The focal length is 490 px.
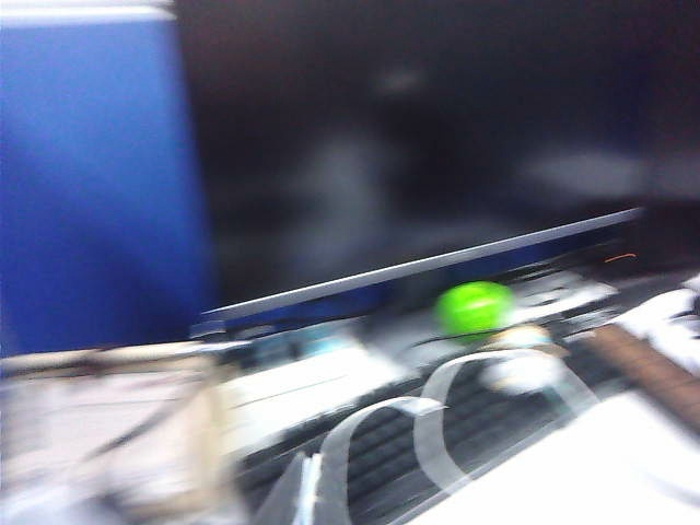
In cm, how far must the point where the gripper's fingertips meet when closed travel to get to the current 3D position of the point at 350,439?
41.2

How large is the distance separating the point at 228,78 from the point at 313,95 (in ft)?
0.27

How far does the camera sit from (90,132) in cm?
54.4

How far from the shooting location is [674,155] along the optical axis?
72.6 centimetres

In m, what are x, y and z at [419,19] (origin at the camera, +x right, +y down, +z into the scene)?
(0.061, -0.249, 0.507)

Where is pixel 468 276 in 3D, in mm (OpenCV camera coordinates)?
(190, 21, 861)

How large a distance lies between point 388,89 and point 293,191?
14.6 centimetres

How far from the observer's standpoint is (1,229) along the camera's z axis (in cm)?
53.9

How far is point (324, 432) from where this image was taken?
500mm

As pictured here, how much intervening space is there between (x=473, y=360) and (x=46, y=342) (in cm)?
51.1

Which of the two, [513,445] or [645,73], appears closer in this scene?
[513,445]

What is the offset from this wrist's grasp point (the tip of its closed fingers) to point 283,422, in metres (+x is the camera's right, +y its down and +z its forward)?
(-0.077, 0.144, 0.475)

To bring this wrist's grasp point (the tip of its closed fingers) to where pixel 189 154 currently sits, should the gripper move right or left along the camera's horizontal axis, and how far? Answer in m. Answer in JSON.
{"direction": "left", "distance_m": 0.149}

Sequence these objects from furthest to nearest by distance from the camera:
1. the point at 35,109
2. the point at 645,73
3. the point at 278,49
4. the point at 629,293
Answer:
the point at 629,293 → the point at 645,73 → the point at 35,109 → the point at 278,49

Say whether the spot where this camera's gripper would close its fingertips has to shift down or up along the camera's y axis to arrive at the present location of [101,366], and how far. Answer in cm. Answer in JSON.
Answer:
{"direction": "down", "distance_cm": 5.4}

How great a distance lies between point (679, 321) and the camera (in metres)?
0.71

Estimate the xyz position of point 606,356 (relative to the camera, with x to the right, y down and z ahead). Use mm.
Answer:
(293, 109, 592)

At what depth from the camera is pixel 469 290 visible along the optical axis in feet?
2.18

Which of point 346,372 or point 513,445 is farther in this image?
point 346,372

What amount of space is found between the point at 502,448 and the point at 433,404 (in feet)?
0.26

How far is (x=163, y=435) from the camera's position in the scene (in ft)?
1.47

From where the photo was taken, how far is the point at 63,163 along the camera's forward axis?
1.783 feet

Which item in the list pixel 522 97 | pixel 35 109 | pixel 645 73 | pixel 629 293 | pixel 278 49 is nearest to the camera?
pixel 278 49

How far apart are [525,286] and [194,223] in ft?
1.78

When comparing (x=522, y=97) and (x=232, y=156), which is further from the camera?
(x=522, y=97)

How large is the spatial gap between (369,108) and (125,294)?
1.239ft

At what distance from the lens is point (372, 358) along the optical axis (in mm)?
679
